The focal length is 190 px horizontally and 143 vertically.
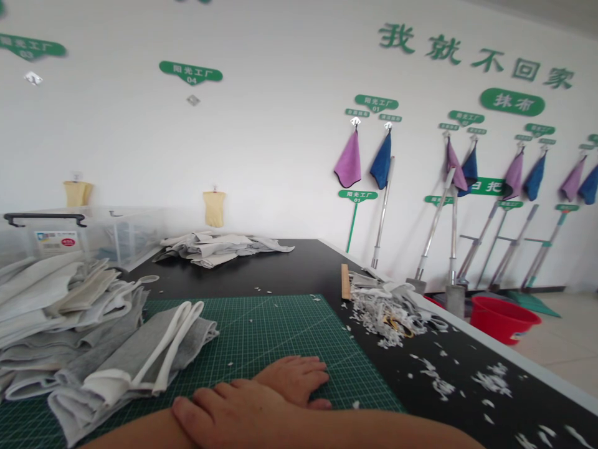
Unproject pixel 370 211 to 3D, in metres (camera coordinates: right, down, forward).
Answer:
(0.550, -0.136, 1.560)

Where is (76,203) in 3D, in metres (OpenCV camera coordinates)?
(-1.401, -0.176, 1.057)

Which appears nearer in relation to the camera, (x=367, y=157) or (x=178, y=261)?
(x=178, y=261)

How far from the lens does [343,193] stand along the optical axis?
4.751 feet

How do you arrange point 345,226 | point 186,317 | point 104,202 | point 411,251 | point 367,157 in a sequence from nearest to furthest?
1. point 186,317
2. point 104,202
3. point 367,157
4. point 345,226
5. point 411,251

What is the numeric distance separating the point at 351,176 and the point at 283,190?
1.639 feet

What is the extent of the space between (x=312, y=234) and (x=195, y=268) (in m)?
0.896

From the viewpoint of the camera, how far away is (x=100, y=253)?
74.8 cm

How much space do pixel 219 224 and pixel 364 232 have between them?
1.126m

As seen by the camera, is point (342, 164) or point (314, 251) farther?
point (342, 164)

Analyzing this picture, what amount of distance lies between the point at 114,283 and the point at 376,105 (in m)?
1.771

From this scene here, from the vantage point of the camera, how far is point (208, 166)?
3.600 feet

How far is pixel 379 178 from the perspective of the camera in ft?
4.731

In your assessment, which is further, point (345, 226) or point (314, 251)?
point (345, 226)

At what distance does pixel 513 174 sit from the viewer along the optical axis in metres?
1.883

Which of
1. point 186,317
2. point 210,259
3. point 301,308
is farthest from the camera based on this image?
point 210,259

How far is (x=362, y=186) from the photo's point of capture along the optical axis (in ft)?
4.774

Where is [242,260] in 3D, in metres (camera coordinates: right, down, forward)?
(-0.305, 0.255, 1.005)

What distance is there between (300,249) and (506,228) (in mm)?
2670

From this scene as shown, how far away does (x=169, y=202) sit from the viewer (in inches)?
43.28

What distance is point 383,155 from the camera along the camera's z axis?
1417mm

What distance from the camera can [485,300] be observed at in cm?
171.4

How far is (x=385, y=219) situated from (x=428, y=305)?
1.096 metres
